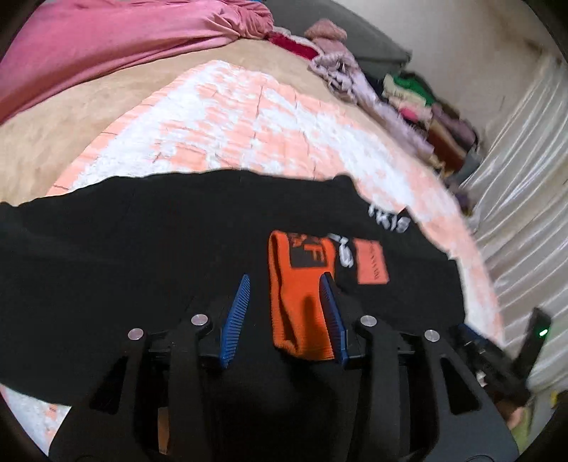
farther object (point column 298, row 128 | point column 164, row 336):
point column 298, row 128
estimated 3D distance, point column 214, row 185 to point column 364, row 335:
0.138 metres
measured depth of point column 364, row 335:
0.068 metres
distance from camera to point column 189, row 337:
0.063 metres
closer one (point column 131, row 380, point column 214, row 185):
point column 131, row 380
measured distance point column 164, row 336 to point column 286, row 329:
0.076 metres
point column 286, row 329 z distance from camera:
0.123 metres
